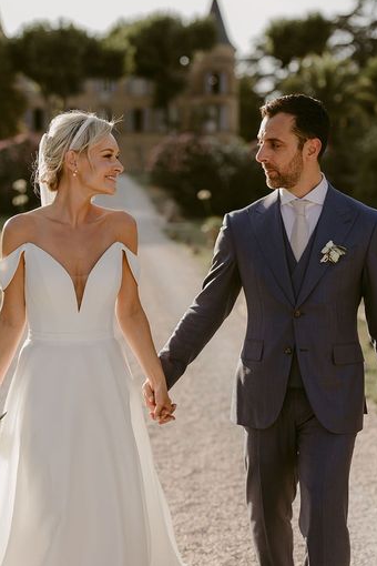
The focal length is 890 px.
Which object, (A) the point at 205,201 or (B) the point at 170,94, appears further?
(B) the point at 170,94

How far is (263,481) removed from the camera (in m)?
3.72

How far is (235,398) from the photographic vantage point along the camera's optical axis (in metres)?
3.81

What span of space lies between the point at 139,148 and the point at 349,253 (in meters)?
57.9

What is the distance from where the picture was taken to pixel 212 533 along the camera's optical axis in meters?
5.19

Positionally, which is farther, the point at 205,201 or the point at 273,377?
the point at 205,201

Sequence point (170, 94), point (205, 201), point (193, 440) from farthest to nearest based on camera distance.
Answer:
point (170, 94)
point (205, 201)
point (193, 440)

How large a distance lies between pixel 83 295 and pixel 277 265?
81cm

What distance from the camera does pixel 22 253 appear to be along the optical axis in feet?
12.0

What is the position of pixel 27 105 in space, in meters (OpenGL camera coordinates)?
(-9.50, 10.40, -52.25)

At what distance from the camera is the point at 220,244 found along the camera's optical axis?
390 centimetres

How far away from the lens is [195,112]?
57537mm

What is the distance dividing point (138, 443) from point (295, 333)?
872mm

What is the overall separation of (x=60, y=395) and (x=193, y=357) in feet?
2.37

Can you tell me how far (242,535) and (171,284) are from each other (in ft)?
38.7

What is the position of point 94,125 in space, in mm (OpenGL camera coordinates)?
(-391, 654, -3705)

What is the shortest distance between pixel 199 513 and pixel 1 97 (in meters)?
47.3

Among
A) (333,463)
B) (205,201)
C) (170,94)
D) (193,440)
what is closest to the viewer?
(333,463)

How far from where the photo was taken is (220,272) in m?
3.89

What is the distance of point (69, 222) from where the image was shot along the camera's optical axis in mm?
3750

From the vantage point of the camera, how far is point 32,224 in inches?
145

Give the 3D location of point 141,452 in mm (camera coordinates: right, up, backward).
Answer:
(-207, -745, -3876)

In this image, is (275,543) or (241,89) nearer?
(275,543)
